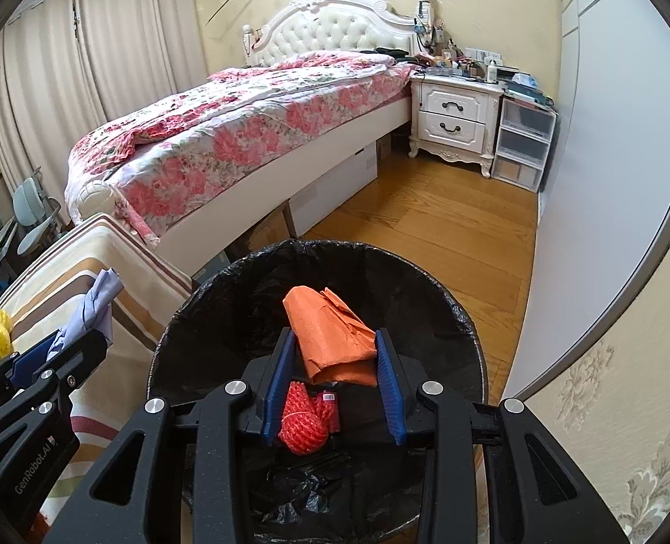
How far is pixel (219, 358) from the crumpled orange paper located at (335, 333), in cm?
20.4cm
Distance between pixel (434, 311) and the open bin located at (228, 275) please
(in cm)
19.7cm
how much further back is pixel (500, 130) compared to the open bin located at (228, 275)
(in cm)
92.4cm
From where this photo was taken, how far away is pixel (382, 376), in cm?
9.7cm
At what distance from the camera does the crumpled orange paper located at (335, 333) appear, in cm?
11.2cm
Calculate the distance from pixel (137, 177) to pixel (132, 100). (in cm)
249.6cm
